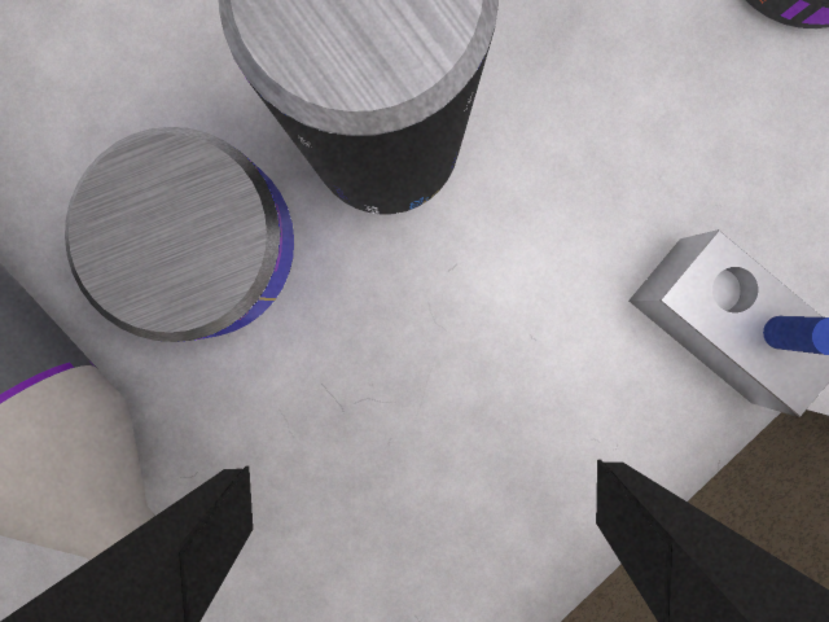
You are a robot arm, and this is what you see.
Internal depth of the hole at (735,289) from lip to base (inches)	0.5 in
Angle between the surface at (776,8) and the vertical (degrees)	0 deg
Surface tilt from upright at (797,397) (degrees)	90 deg
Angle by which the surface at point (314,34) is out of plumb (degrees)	90 deg
